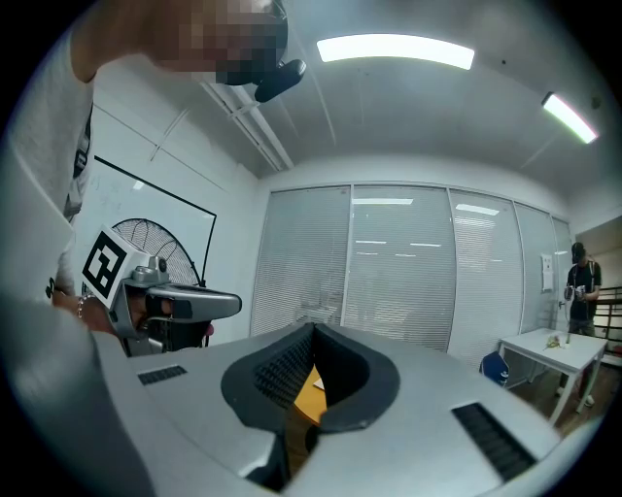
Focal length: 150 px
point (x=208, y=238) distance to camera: 3.8ft.
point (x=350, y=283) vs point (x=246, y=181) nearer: Point (x=350, y=283).
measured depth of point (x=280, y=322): 5.0ft.
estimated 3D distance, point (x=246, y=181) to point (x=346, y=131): 5.6ft.
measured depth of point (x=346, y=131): 6.1ft.
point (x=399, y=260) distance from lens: 4.3ft.
